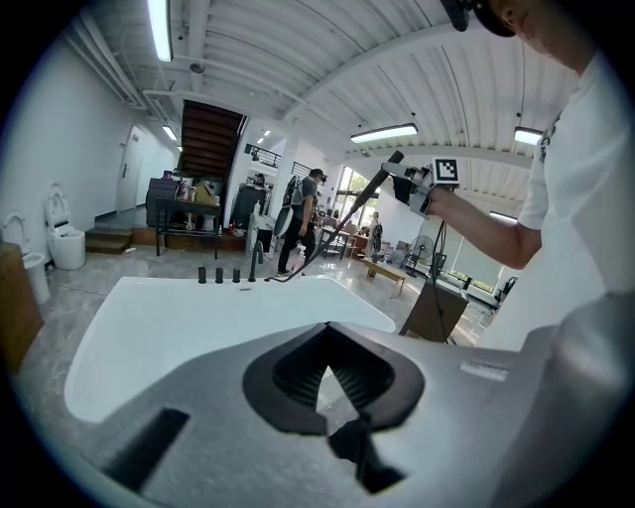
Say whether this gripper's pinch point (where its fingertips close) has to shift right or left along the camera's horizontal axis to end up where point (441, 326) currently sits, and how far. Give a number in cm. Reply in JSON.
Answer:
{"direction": "right", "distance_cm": 120.8}

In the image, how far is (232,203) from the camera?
2.926m

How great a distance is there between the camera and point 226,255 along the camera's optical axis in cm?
247.1

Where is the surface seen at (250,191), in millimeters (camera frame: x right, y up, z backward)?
(-1462, 1241, -2792)

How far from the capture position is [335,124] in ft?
7.832

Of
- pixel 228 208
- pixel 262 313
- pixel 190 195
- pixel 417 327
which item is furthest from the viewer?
pixel 228 208

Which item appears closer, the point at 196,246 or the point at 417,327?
the point at 417,327

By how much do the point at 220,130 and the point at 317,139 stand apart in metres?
2.251

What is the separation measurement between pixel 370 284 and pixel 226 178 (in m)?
4.193

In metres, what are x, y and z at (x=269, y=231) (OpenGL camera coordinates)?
(-0.960, 0.378, -2.653)

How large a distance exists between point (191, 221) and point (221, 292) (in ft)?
8.045

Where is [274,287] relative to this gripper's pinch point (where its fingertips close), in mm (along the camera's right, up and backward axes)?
(-329, -185, -865)

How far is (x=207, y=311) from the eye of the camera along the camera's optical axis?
64.1 cm

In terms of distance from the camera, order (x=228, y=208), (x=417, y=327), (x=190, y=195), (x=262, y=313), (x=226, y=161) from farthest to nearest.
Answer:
(x=226, y=161) > (x=228, y=208) > (x=190, y=195) > (x=417, y=327) > (x=262, y=313)

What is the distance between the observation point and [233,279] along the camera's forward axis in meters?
0.832

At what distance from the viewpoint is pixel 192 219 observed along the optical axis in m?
2.260

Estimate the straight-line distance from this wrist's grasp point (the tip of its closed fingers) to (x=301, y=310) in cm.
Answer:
102.4

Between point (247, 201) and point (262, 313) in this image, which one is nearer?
point (262, 313)

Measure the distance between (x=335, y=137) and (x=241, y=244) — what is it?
3156mm

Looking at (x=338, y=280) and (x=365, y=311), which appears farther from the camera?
(x=338, y=280)

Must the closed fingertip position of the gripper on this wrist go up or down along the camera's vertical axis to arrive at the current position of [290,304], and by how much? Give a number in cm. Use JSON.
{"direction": "down", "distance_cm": 31.1}

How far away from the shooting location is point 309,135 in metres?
2.882

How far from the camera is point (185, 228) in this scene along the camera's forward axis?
2.018 metres

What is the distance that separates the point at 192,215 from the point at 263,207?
4.658 feet

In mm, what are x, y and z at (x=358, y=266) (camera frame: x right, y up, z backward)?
(1054, -406, -4190)

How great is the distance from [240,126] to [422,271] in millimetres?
7241

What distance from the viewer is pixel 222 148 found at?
2.905 m
